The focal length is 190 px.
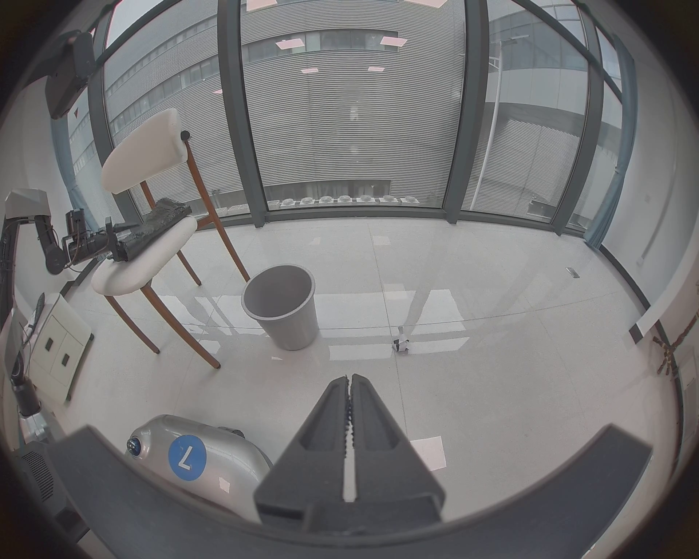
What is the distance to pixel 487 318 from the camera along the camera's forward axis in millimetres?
680

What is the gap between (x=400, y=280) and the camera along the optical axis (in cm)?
84.9

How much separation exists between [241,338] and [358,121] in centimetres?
137.2

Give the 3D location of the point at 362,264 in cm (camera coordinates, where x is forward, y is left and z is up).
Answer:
(93.2, -7.3, 8.7)

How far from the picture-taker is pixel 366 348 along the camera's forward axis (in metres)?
0.63

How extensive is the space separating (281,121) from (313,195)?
0.56 metres

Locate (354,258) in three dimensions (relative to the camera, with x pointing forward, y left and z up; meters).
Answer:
(0.965, -0.036, 0.117)

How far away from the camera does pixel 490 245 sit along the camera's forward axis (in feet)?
3.48

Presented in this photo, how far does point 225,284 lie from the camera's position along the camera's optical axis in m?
0.88

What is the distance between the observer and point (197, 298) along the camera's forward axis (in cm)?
80.7

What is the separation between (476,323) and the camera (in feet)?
2.19

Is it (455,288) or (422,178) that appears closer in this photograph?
(455,288)

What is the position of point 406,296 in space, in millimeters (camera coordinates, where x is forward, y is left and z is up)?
(779, -252, -65)

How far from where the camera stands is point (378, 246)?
1.03m

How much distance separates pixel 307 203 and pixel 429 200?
942 mm

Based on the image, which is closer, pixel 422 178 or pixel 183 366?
pixel 183 366

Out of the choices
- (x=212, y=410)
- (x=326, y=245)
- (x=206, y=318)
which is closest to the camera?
(x=212, y=410)

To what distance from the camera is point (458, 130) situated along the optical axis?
0.96 metres

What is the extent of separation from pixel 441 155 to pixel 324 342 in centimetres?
141.9

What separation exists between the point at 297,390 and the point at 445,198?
1.55 m

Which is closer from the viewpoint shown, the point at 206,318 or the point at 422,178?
the point at 206,318

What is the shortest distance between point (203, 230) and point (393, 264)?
153.6cm

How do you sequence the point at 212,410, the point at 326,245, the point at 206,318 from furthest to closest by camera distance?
the point at 326,245
the point at 206,318
the point at 212,410
